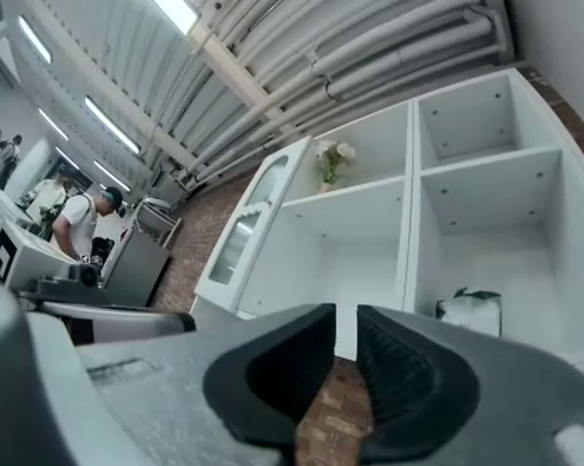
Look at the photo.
The estimated depth of the spot at [399, 152] from the camera is 67 cm.
The white shelf at pixel [420, 206] has a depth from the camera of 31 cm.
The real-world distance between the small plant at pixel [331, 158] and the white shelf at pixel [420, 206] is approximately 46 cm.
Between the spot at [183, 257] and the spot at [252, 246], the one more in the foreground is the spot at [252, 246].
